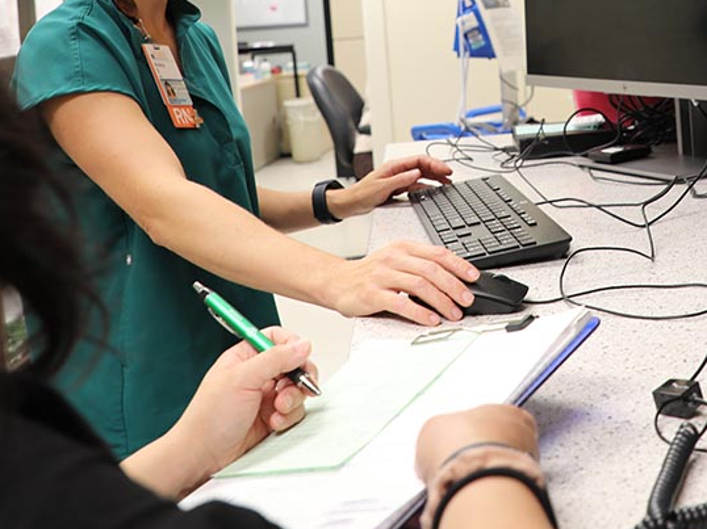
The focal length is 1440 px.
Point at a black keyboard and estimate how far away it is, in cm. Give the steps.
Pixel: (489, 223)
Endpoints: (409, 200), (568, 244)
Size in the image = √((568 − 409)² + (244 − 200)²) = 165 px
True size ≈ 17.6 cm
Distance = focal length × true size ÷ size in the image = 1440 × 17.6 ÷ 165 = 153.6 cm
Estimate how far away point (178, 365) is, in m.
1.48
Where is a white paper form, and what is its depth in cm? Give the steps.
Pixel: (354, 407)
Endpoints: (220, 475), (475, 334)
Size in the image = √((475 − 220)² + (475 − 334)²) = 291 px
True size ≈ 21.9 cm
Distance = focal length × true size ÷ size in the image = 1440 × 21.9 ÷ 291 = 108.4 cm
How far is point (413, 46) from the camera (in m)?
3.85
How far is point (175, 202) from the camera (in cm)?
133.1
